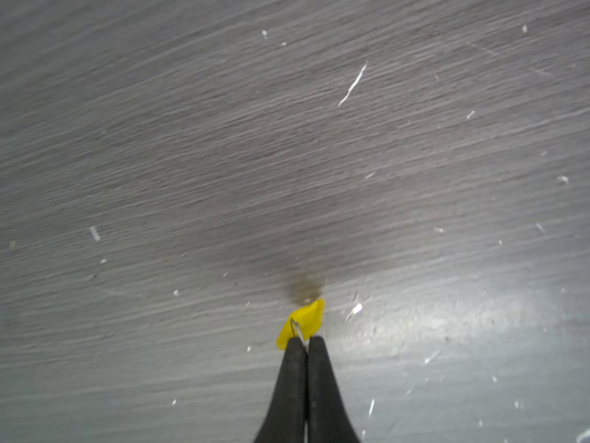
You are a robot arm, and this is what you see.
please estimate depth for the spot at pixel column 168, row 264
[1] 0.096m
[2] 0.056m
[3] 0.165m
3
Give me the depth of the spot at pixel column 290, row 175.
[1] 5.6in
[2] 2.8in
1
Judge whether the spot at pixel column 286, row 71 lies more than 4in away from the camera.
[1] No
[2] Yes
2
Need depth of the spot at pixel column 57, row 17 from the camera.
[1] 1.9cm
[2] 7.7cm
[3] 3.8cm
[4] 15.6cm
4
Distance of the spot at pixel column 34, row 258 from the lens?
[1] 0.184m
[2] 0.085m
1
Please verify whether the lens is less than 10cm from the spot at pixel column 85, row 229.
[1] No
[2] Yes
1
